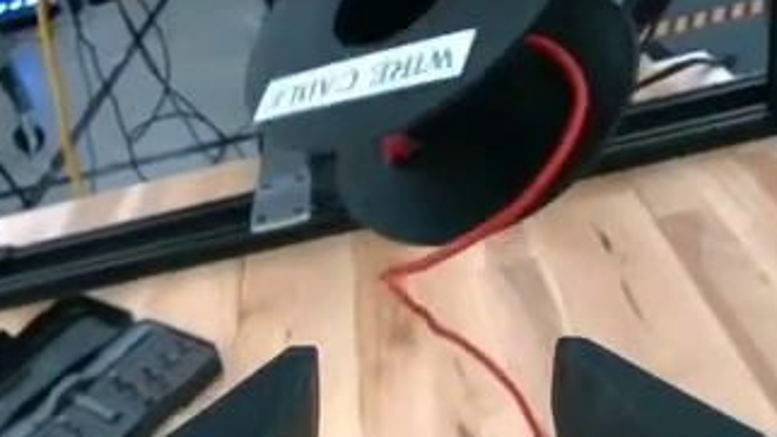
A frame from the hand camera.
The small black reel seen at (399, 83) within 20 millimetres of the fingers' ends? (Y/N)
N.
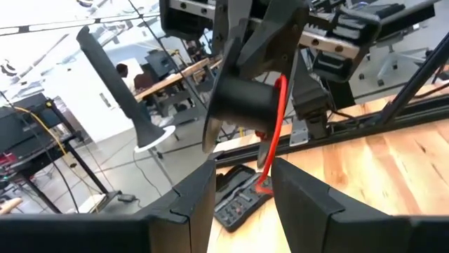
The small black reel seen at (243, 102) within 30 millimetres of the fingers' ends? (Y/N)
N.
